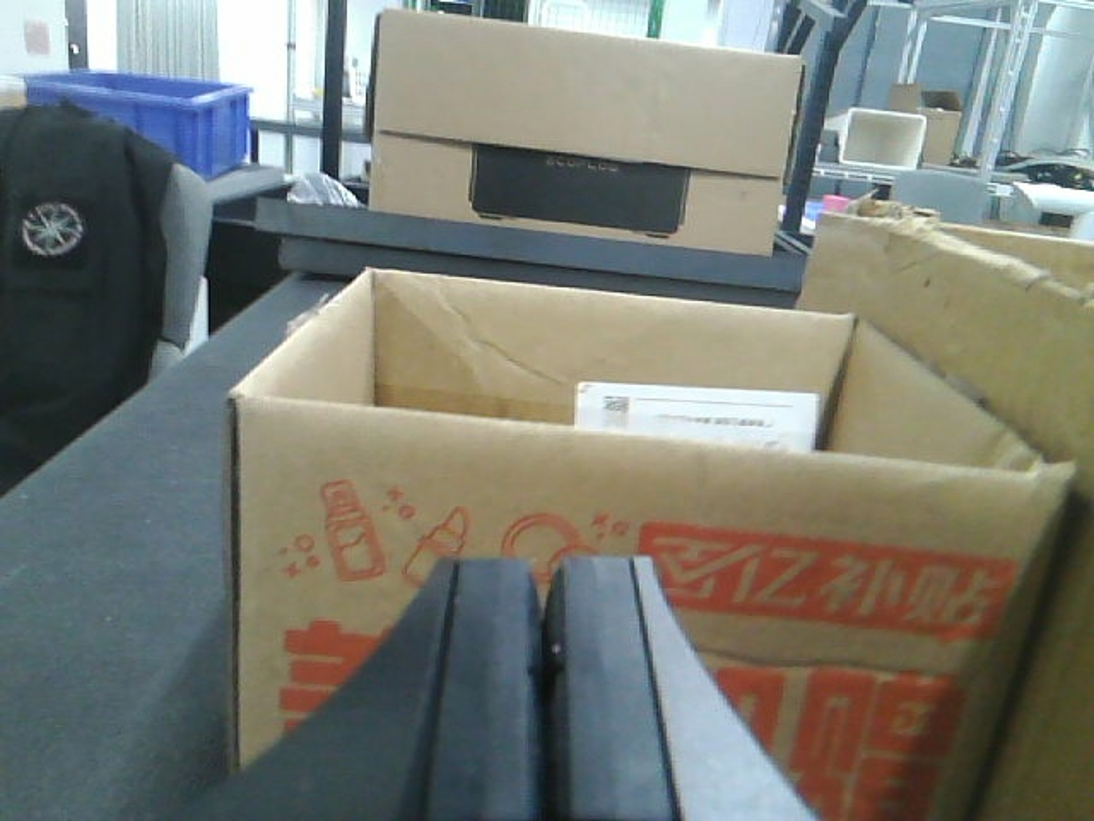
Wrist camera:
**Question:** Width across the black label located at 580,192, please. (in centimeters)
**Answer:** roughly 7.1 cm

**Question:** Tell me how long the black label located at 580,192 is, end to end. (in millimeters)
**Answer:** roughly 237 mm

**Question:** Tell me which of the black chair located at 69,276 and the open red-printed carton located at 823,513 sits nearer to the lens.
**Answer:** the open red-printed carton

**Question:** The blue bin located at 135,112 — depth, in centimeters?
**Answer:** roughly 127.6 cm

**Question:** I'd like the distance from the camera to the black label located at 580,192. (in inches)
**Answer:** roughly 36.8 in

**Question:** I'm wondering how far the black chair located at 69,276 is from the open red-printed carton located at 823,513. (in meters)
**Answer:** roughly 0.958 m

